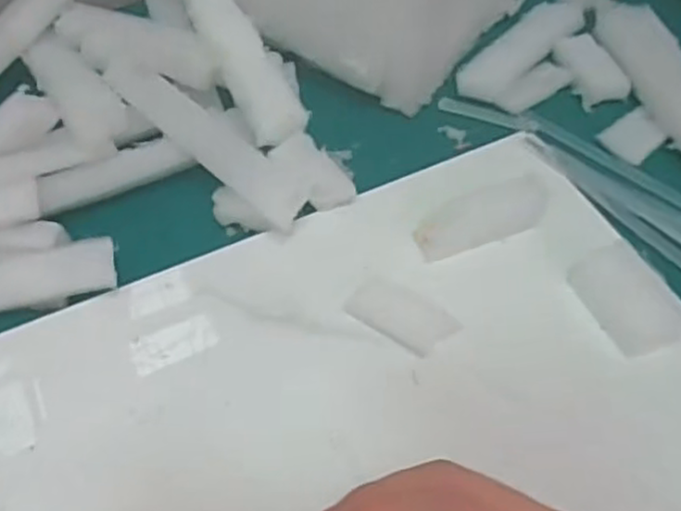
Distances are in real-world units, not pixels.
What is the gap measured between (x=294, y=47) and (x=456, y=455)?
0.30m

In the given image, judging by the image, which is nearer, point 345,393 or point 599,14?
point 345,393

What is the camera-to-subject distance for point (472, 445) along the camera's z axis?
381mm

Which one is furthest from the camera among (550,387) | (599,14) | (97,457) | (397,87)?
(599,14)

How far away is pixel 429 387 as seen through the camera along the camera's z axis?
396 millimetres

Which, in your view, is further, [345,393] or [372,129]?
[372,129]

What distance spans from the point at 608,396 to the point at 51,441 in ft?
0.96

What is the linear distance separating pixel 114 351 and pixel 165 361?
0.098 ft

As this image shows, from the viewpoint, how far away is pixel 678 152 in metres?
0.49

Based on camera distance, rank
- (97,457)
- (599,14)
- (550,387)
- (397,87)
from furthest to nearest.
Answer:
(599,14), (397,87), (550,387), (97,457)

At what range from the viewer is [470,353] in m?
0.41

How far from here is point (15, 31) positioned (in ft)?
1.66

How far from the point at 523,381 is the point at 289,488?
13.7cm

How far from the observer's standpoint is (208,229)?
1.485 feet

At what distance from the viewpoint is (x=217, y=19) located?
0.49 m

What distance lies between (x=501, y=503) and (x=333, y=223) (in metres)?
0.23

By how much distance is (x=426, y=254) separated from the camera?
1.427ft

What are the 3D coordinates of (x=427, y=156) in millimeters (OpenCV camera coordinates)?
(58, -68, 502)

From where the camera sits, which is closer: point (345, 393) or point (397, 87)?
point (345, 393)

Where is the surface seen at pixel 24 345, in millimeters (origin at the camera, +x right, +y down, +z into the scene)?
(-184, 53, 402)

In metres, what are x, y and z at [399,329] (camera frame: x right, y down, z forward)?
(0.032, 0.041, 0.412)

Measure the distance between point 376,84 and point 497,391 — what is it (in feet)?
0.73

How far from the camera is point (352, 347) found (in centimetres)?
40.5
